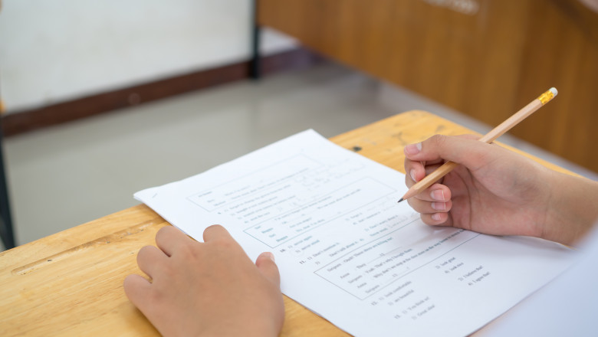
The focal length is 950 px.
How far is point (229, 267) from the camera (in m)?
0.701
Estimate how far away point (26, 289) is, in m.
0.726
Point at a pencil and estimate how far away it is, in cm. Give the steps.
Location: (485, 139)
Edge pixels: (399, 201), (556, 89)
Size in pixels = √((556 − 399)² + (201 − 89)²) = 193 px
True size ≈ 16.5 cm
Depth = focal length × true size ÷ size in pixels = 950 × 16.5 ÷ 193 = 81.2 cm
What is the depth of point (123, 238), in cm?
79.0
